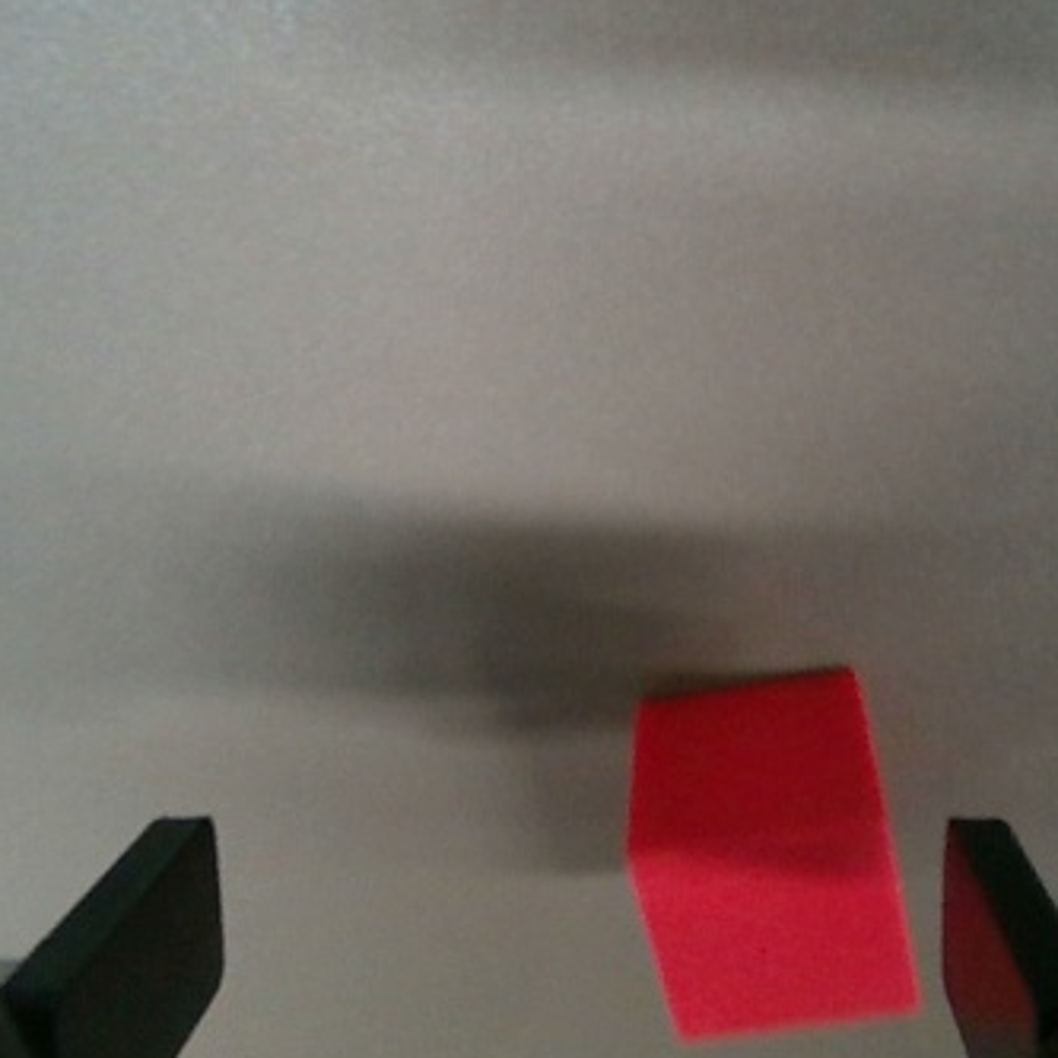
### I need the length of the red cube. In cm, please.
4.8

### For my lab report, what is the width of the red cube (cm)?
3.3

